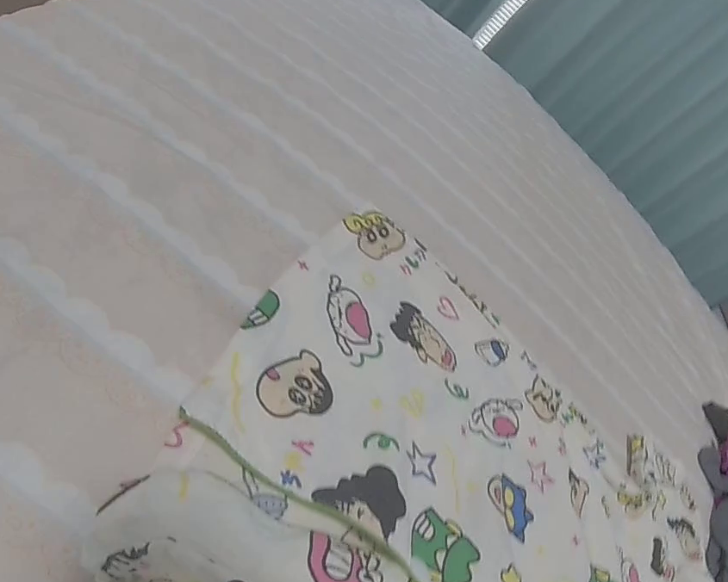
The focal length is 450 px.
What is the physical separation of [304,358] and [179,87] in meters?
0.266

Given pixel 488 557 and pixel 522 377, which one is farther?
pixel 522 377

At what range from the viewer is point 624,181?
4.686 feet

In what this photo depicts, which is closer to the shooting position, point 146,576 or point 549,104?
point 146,576

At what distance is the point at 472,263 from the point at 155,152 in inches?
11.16

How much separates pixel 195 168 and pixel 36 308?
6.01 inches

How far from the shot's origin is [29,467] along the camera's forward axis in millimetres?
151

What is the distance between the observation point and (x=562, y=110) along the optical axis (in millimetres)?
1385

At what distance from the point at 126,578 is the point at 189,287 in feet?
0.524

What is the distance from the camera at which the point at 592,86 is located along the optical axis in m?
1.311

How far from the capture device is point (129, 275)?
235mm

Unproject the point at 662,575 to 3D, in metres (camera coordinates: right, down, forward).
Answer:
(0.298, 0.260, 0.320)

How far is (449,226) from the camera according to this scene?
448mm

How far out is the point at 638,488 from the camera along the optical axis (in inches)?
14.81

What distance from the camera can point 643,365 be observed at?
22.27 inches

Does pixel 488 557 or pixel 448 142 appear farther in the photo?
pixel 448 142

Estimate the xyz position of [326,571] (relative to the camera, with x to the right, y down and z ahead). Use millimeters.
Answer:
(-19, 127, 178)

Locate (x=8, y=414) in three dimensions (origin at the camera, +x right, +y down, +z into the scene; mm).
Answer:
(-155, 42, 160)

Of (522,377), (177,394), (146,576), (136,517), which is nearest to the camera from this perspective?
(146,576)

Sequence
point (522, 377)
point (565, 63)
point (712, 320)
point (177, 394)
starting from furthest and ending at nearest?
point (565, 63)
point (712, 320)
point (522, 377)
point (177, 394)

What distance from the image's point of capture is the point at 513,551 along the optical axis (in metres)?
0.244

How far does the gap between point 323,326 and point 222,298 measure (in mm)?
64

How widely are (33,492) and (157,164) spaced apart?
0.727 ft
